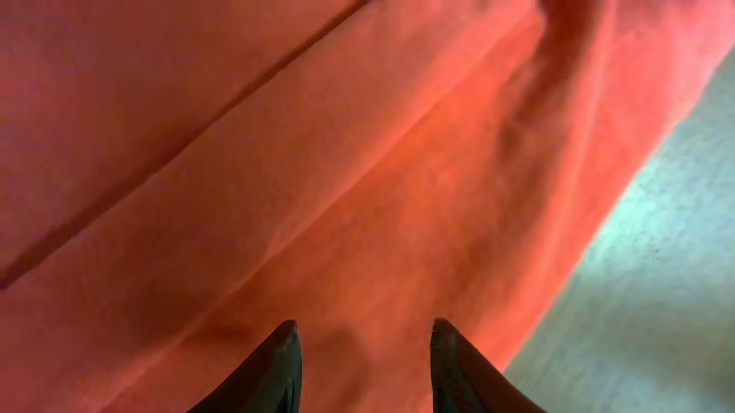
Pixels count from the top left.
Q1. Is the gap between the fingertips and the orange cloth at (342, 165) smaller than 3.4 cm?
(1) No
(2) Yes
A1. 1

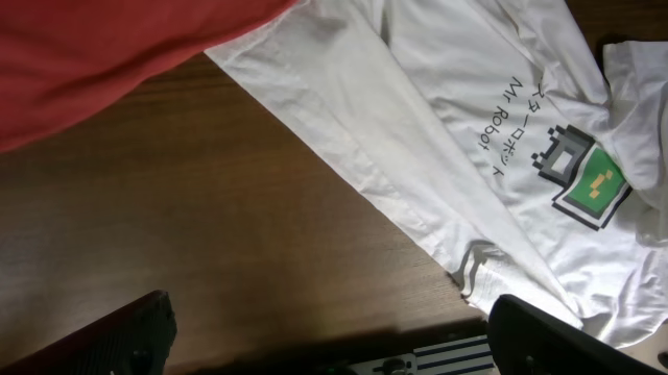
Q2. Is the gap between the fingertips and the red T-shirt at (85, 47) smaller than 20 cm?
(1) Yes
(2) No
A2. 2

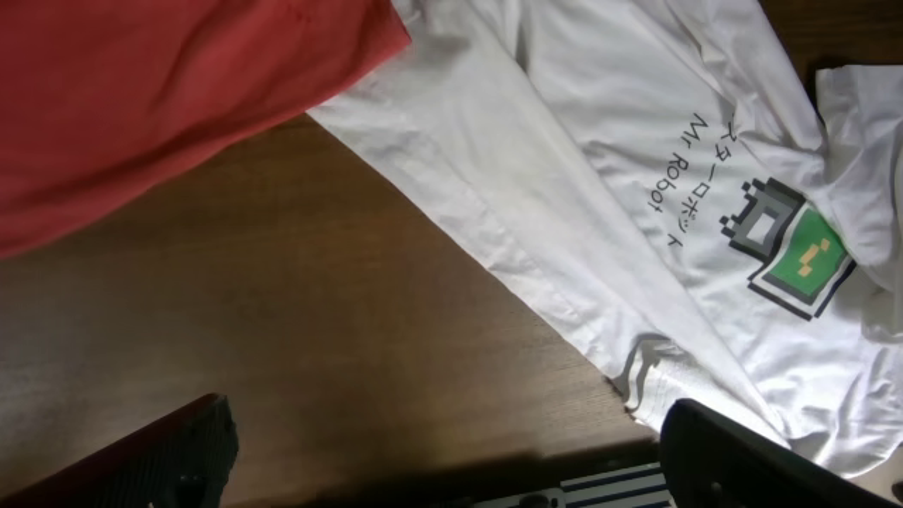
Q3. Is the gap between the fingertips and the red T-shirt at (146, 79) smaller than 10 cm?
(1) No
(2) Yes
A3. 1

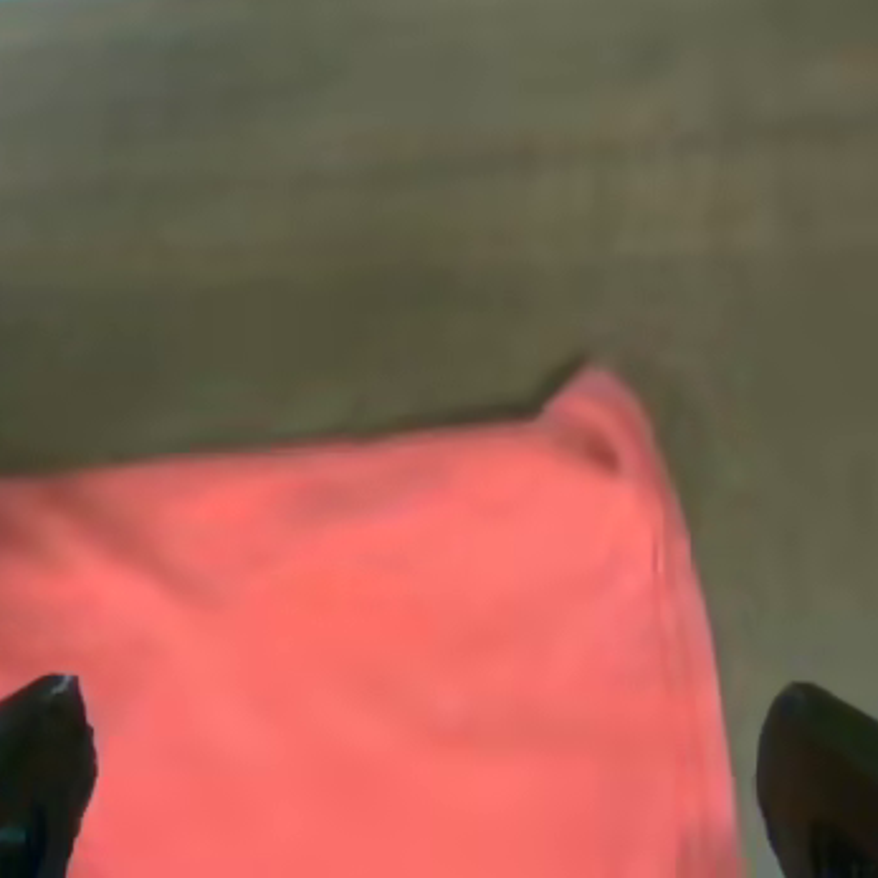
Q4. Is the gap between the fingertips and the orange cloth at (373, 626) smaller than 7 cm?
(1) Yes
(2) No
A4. 2

